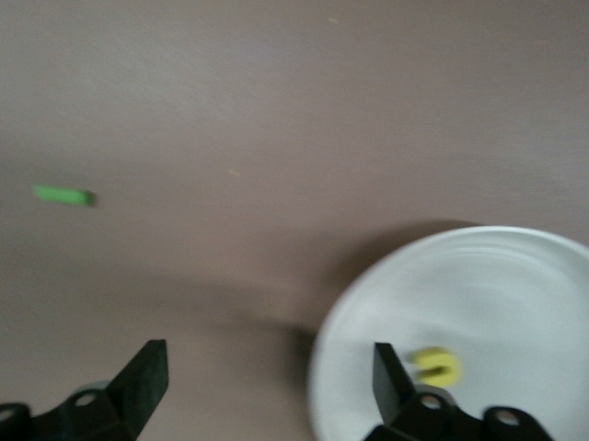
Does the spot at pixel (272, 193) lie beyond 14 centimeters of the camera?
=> Yes
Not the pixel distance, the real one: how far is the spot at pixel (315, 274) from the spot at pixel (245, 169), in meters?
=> ~0.078 meters
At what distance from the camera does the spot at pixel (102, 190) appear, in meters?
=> ~0.224 meters
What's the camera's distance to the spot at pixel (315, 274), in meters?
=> ~0.224 meters
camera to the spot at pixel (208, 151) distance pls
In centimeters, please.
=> ~21.7 centimeters
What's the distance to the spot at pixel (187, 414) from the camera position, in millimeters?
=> ~244 millimeters
